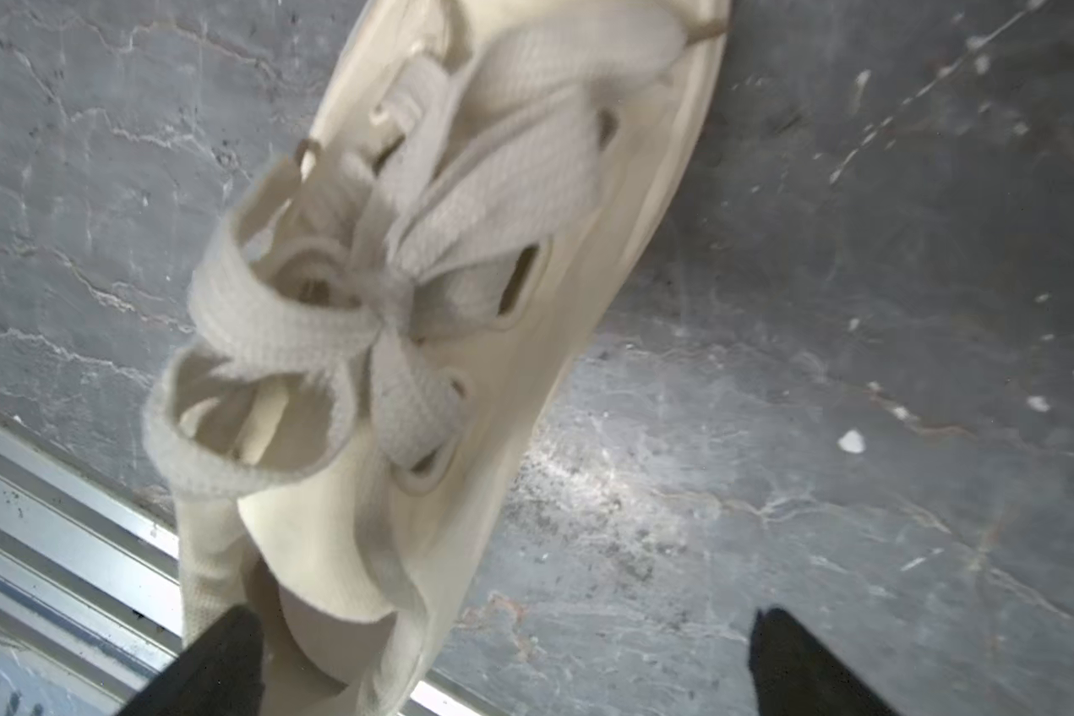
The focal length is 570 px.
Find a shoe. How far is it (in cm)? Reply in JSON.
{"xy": [412, 270], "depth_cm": 10.1}
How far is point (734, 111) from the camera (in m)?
0.174
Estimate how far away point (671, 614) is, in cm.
20.5
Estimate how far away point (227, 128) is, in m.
0.194
